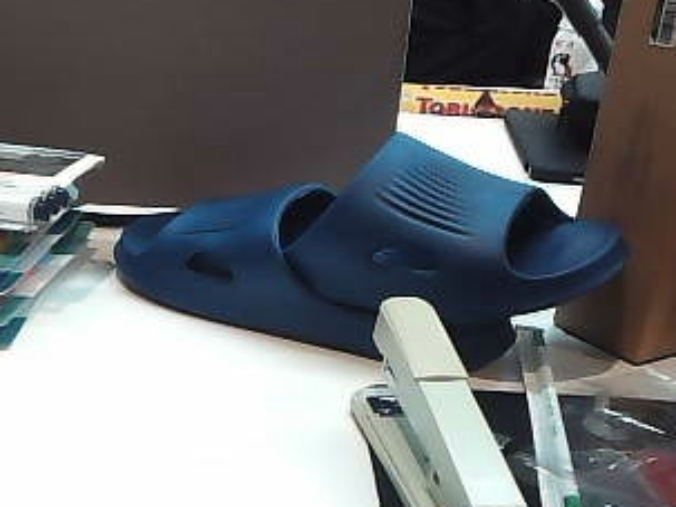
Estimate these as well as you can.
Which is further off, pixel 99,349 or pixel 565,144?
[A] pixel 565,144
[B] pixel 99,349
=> [A]
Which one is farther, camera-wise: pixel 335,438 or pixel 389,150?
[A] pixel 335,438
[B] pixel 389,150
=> [B]
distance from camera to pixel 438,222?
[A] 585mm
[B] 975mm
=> [A]
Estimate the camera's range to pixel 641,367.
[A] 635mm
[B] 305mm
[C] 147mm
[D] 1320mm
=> [A]
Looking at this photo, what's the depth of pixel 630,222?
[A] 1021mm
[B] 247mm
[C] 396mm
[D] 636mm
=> [D]
